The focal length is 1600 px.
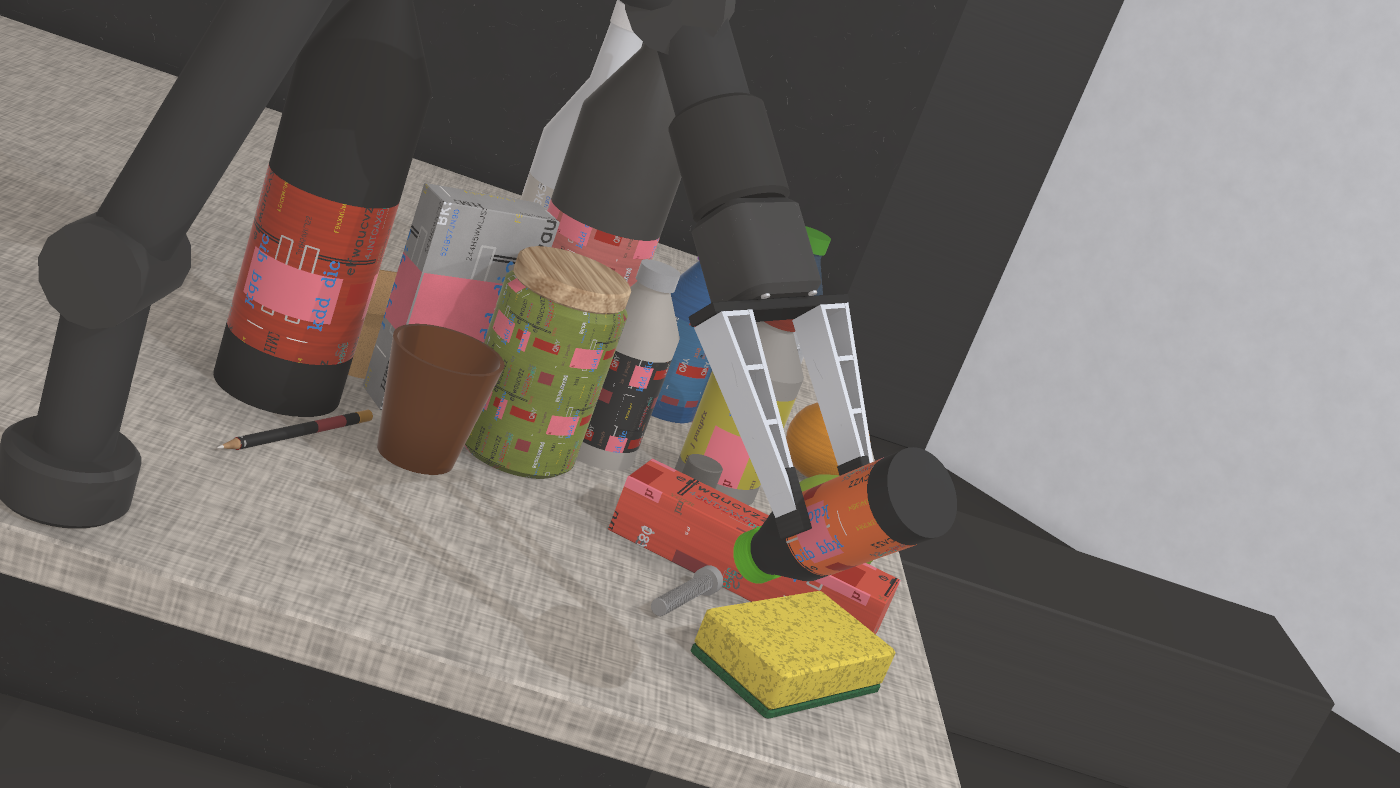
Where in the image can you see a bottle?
(855, 520)

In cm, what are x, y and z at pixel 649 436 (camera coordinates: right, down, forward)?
(-4.0, 3.4, 127.1)

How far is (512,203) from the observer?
114.0 cm

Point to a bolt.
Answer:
[689, 590]

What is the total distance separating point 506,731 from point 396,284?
3.375 feet

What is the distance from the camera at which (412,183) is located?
1676 mm

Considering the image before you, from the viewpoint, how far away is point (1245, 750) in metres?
2.78

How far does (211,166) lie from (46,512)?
21.1 centimetres

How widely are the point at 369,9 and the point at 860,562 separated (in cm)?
47.5

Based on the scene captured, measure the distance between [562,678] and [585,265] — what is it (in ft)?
1.10

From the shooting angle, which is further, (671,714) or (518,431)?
(518,431)

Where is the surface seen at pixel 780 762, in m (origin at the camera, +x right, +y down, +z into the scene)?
(0.045, 0.208, 0.901)

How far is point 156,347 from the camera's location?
3.625 ft

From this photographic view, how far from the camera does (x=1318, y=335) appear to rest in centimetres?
342.9

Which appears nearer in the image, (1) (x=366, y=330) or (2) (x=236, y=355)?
(2) (x=236, y=355)

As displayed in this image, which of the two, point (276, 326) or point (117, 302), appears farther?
point (276, 326)

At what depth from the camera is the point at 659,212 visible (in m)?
1.19

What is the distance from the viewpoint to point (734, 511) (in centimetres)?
108.5

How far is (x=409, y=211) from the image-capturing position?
62.40 inches
